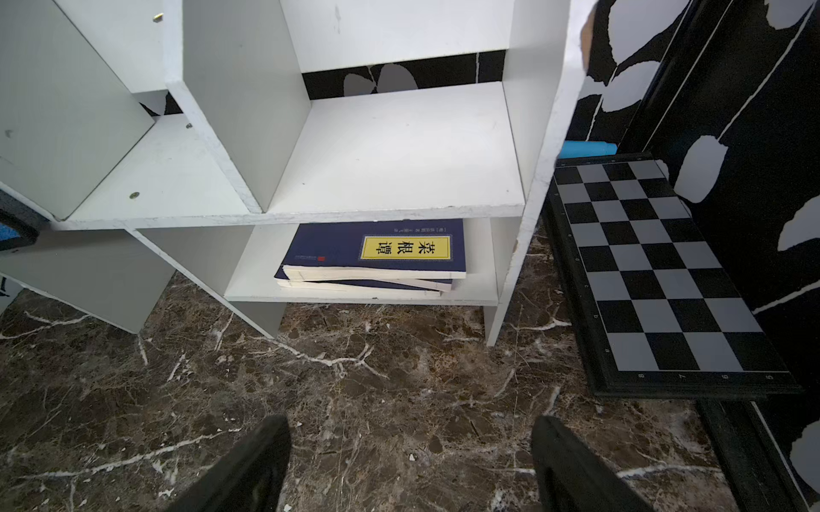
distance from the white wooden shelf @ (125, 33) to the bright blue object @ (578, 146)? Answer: 64.7 cm
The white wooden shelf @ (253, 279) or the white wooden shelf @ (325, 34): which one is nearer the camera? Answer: the white wooden shelf @ (325, 34)
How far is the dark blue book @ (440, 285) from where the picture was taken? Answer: 29.0 cm
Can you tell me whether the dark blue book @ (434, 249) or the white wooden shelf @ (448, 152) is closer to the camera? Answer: the white wooden shelf
